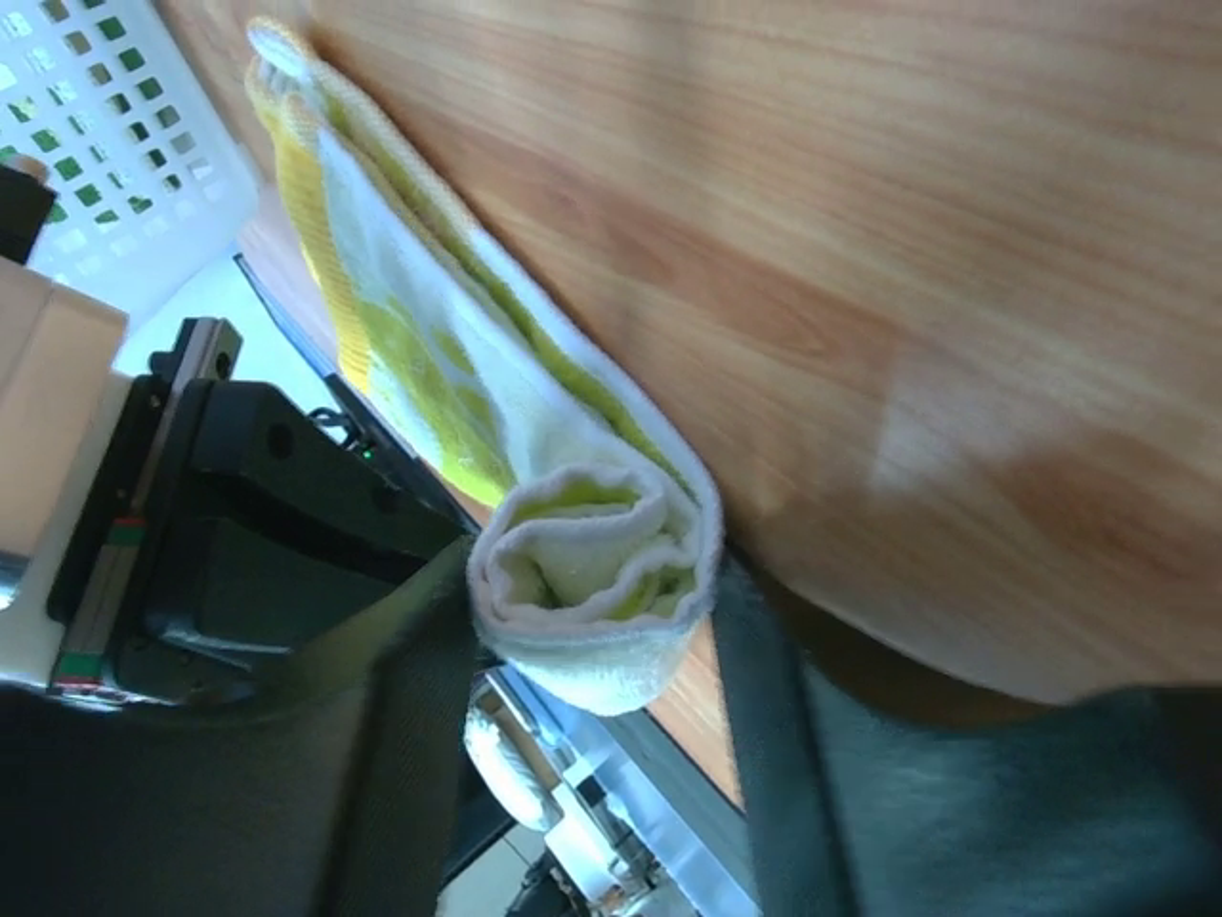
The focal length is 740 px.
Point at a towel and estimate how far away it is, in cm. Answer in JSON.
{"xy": [596, 553], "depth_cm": 12.8}
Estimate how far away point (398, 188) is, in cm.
15.1
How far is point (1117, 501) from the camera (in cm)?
6.5
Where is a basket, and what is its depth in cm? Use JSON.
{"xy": [104, 100], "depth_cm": 26.5}
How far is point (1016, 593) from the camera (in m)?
0.08
